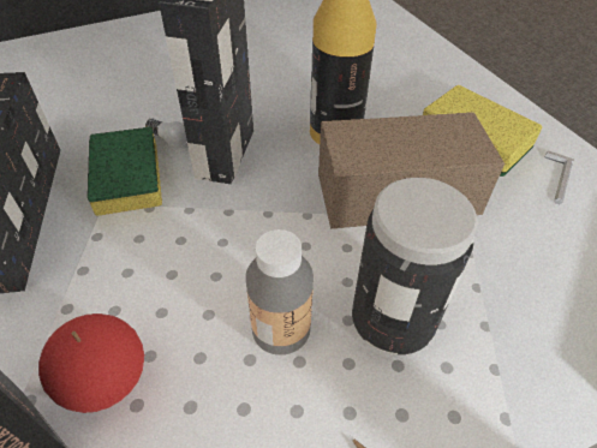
1. What's the z-distance of the sponge @ [123, 171] from the camera? Give it in metres.
around 0.485 meters
2. Is the bulb @ [168, 131] more distant from the camera than 0.22 meters?
yes
3. How far into the scene is the jar @ [411, 263], counting from the camera? Give it in metres.
around 0.300 meters
4. Need to know the nearer one: point [384, 309] or the hex key @ [563, 173].
point [384, 309]
5. please estimate depth for point [69, 249]
Give it in metres.
around 0.455 meters
6. Which would the camera see as farther away: point [483, 131] or point [485, 119]?
point [485, 119]
